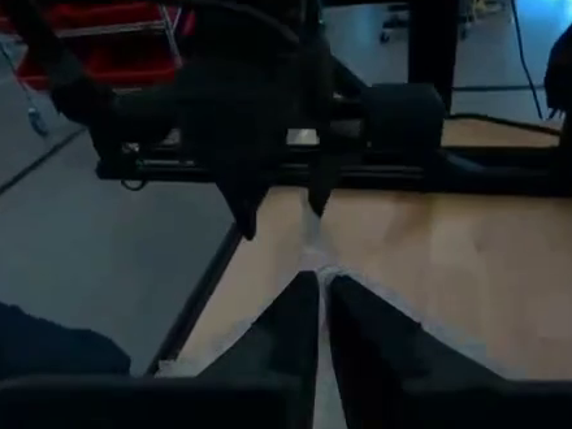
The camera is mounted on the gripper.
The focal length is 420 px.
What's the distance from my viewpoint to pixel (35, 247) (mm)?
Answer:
Pixel (35, 247) sits 1880 millimeters from the camera.
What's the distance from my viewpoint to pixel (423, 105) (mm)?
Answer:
Pixel (423, 105) sits 244 millimeters from the camera.
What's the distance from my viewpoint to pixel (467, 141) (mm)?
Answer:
Pixel (467, 141) sits 546 millimeters from the camera.
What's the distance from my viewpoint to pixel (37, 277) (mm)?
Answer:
Pixel (37, 277) sits 1703 millimeters from the camera.
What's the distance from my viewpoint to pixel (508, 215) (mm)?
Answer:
Pixel (508, 215) sits 444 millimeters from the camera.
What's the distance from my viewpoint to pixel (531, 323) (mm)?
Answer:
Pixel (531, 323) sits 338 millimeters from the camera.
